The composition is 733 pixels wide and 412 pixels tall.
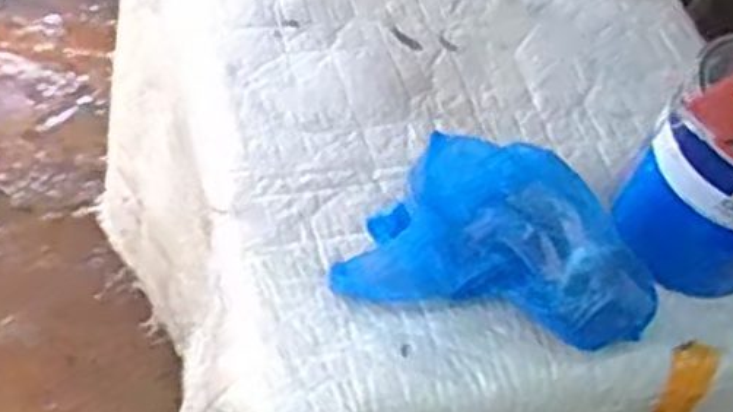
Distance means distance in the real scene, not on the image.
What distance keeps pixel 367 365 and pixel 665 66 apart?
52.9cm

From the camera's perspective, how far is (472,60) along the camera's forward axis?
3.806ft

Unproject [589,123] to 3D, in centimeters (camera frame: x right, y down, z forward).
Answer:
(24.3, -9.0, 113.0)

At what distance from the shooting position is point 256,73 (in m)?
1.085

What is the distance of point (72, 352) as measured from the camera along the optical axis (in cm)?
167.8

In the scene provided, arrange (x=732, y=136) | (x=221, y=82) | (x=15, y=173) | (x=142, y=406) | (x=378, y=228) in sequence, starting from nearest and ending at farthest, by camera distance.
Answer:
(x=732, y=136), (x=378, y=228), (x=221, y=82), (x=142, y=406), (x=15, y=173)

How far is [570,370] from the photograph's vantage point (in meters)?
0.948

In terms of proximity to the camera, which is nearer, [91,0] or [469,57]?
[469,57]

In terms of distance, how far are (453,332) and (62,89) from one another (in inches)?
51.30

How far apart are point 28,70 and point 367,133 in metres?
1.174

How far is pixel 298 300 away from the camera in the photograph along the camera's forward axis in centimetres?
94.1

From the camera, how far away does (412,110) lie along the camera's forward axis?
1110mm

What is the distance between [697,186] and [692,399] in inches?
8.72

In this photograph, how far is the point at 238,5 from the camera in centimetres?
114.0

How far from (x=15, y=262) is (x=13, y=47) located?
52.7cm

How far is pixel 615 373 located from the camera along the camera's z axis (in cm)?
95.7

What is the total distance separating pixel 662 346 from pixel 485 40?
1.323 ft

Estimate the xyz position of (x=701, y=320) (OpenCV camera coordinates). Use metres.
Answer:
(0.322, 0.110, 0.996)

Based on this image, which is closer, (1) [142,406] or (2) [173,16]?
(2) [173,16]

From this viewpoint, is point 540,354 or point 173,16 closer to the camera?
point 540,354

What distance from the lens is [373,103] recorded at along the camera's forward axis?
1096 millimetres

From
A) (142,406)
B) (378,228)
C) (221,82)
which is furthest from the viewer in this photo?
(142,406)

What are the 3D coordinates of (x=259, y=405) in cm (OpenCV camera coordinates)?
(-9.1, 16.8, 88.9)
